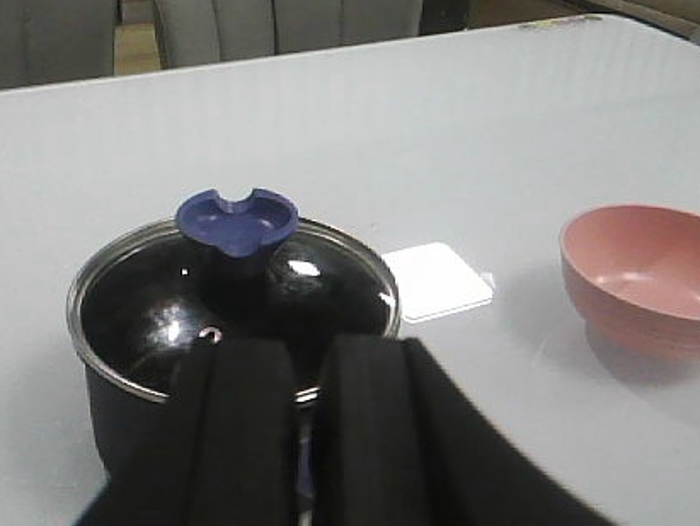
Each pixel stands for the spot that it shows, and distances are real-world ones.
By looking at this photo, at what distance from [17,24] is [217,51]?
0.309 meters

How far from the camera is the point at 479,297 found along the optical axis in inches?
23.45

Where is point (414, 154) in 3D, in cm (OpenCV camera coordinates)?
(6.1, -10.3, 78.4)

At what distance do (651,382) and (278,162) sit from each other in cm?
37.1

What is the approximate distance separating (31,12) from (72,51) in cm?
8.3

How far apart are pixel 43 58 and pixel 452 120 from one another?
71.5cm

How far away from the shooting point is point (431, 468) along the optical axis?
0.300ft

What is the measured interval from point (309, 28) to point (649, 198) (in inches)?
33.26

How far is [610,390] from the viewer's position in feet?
1.719

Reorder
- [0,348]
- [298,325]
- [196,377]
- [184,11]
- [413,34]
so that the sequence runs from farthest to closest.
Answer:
1. [413,34]
2. [184,11]
3. [0,348]
4. [298,325]
5. [196,377]

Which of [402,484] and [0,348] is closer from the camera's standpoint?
[402,484]

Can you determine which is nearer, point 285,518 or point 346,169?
point 285,518

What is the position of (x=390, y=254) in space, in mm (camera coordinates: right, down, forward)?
(31, -7, 637)

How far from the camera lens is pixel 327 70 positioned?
0.950 m

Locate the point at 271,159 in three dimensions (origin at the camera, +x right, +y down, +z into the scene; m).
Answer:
(-0.072, -0.095, 0.759)

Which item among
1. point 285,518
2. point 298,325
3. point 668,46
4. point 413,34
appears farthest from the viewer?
point 413,34

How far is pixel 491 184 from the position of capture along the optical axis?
74.0 centimetres

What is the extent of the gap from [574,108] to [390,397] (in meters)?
0.840

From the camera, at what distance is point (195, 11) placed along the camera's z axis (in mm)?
1270

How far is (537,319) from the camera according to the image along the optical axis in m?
0.577

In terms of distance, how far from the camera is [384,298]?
44.2cm

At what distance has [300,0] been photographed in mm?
1410

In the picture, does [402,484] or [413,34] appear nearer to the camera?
[402,484]
